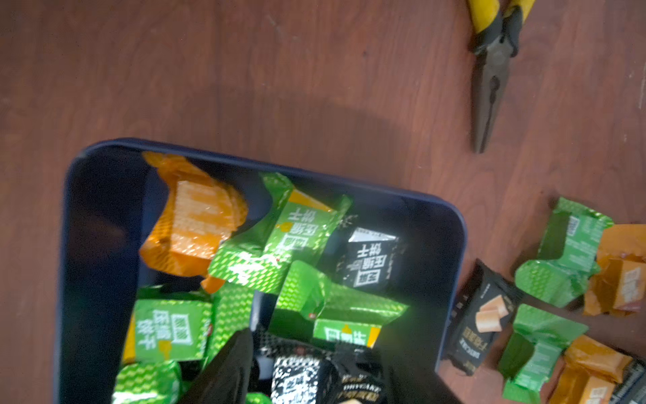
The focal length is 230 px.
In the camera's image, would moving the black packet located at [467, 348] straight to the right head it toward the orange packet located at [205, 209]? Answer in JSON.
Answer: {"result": "no"}
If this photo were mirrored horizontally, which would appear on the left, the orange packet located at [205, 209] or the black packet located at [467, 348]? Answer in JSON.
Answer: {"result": "the black packet"}
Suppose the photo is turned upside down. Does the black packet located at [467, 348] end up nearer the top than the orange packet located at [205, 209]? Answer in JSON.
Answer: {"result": "yes"}
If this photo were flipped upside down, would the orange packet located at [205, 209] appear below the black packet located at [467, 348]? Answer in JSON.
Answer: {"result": "yes"}
